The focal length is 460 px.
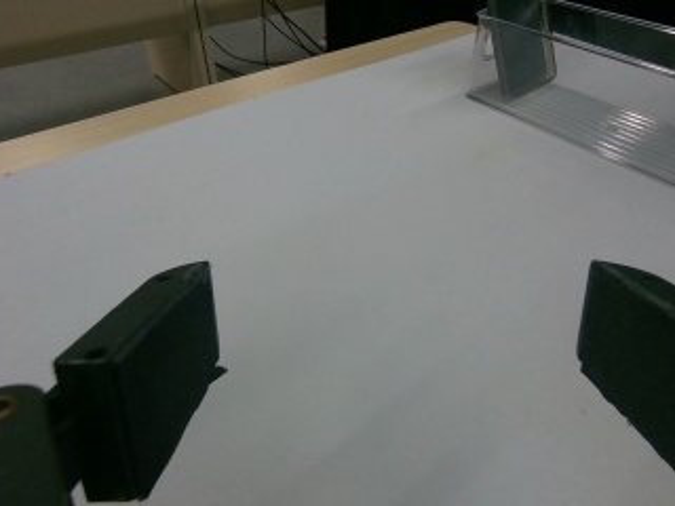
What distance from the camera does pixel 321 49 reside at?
188.4 cm

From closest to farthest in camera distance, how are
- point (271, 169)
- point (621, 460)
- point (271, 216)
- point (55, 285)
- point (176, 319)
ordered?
point (176, 319)
point (621, 460)
point (55, 285)
point (271, 216)
point (271, 169)

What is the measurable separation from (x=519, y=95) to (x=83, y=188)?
36.8 cm

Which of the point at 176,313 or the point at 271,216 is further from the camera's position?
the point at 271,216

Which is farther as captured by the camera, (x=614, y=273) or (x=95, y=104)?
(x=95, y=104)

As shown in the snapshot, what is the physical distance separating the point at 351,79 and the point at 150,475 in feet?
1.485

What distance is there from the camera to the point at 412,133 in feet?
1.263

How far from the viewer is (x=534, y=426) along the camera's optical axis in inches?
7.60

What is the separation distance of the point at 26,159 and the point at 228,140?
0.524ft

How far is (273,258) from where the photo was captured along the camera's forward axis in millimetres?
269

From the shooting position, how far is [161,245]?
0.276 metres

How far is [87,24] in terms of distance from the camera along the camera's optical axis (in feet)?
4.674

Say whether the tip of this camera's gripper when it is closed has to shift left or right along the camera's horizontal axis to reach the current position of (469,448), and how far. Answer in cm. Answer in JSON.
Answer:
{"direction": "right", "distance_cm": 3.9}

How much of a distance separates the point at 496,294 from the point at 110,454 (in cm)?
22.2

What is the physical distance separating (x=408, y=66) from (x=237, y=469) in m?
0.445

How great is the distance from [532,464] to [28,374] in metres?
0.221

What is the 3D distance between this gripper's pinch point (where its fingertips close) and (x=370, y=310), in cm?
13.0

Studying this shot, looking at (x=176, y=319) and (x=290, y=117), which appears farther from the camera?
(x=290, y=117)

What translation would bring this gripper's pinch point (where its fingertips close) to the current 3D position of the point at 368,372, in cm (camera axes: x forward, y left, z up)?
(10.1, 0.1, -4.8)

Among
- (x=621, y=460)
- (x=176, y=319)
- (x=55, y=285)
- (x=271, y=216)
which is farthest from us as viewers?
(x=271, y=216)

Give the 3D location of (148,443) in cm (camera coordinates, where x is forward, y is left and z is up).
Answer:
(6.7, 2.7, -2.8)

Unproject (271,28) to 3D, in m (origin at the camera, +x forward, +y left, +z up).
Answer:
(1.938, 0.276, 0.945)

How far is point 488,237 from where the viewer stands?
0.287m

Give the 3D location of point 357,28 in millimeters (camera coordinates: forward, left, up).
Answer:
(1548, -70, 763)

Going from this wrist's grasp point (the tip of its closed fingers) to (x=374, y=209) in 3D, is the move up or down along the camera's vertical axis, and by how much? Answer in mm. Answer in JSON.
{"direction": "up", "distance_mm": 36}

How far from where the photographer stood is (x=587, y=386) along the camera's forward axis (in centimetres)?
20.8

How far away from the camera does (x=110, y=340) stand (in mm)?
65
